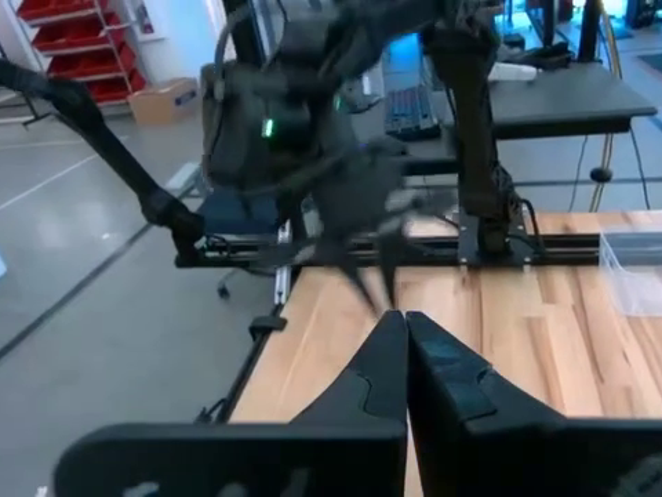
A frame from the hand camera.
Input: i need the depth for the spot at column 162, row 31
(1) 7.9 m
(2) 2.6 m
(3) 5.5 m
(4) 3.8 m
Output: (3) 5.5 m
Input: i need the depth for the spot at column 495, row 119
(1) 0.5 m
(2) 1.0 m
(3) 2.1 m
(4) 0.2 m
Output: (2) 1.0 m
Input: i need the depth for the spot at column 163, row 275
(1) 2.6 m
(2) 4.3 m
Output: (1) 2.6 m
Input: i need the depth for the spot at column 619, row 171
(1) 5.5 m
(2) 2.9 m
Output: (2) 2.9 m
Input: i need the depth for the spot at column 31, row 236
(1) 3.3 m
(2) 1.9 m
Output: (1) 3.3 m
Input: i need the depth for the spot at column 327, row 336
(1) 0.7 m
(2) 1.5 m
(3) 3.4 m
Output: (1) 0.7 m
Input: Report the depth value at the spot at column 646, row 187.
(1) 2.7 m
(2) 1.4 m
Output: (1) 2.7 m
